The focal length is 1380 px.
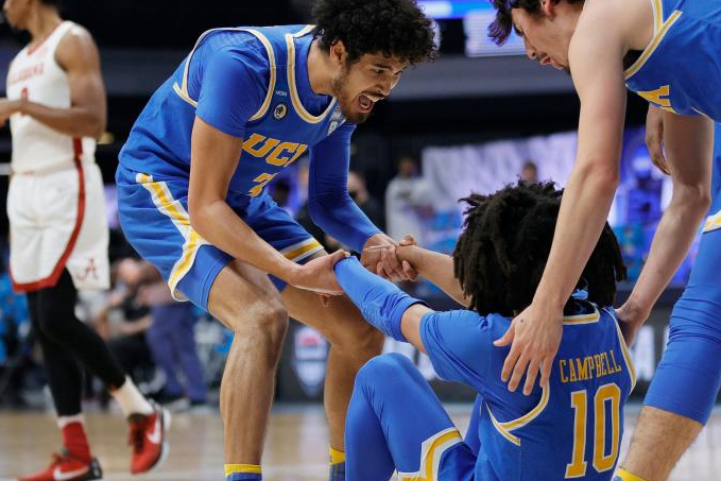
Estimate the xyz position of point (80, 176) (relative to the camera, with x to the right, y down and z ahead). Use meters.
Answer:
(-1.22, -0.28, 6.03)

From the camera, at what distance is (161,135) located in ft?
13.1

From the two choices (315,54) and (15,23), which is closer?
(315,54)

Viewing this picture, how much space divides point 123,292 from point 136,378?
859 millimetres

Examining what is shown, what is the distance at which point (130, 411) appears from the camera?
582cm

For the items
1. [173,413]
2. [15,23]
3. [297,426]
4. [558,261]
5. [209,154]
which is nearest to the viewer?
[558,261]

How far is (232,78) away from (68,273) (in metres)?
2.64

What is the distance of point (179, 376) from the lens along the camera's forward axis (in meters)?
12.9

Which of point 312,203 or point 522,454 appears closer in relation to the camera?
point 522,454

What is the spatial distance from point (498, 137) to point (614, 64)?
17.7 metres

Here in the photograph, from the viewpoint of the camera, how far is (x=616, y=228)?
676 inches

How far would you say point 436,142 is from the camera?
67.2 feet

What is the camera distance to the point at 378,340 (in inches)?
149

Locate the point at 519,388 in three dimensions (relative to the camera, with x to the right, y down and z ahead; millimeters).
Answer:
(330, 306, 2853)

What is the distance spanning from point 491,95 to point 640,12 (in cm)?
1777

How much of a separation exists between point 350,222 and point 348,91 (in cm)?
48

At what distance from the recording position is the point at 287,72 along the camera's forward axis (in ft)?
12.0

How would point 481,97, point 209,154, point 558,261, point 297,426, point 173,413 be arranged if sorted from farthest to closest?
point 481,97, point 173,413, point 297,426, point 209,154, point 558,261

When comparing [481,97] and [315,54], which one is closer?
[315,54]

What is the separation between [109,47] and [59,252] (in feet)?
49.4

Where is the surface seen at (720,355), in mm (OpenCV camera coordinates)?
(750, 239, 2858)

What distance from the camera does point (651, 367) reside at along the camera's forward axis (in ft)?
34.4

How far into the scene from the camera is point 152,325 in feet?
41.1
